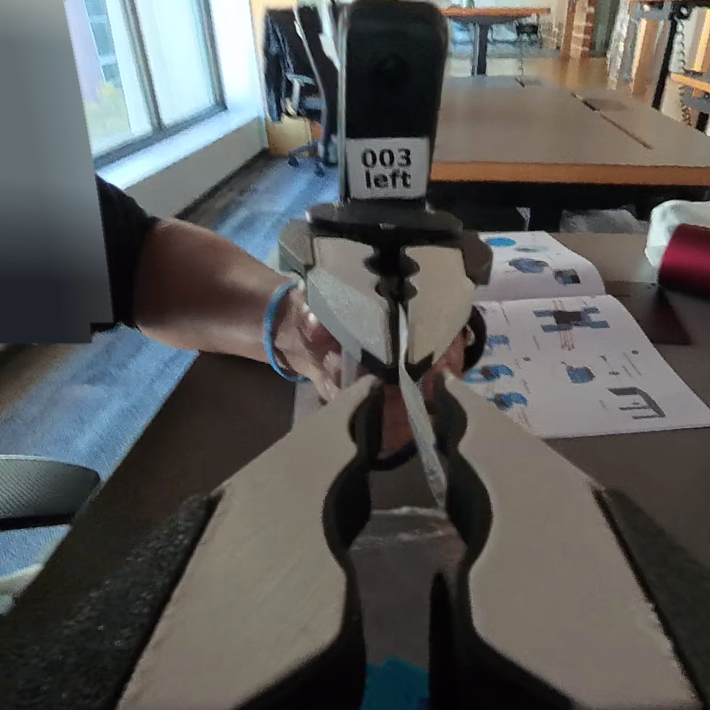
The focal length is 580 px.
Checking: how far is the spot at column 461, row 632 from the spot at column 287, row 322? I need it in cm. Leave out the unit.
31.5
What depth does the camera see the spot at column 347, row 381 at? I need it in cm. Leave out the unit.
21.9
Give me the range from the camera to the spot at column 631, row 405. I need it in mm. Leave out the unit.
390
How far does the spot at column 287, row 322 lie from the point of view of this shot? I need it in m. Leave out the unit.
0.375
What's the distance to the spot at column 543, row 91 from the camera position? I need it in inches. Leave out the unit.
79.8
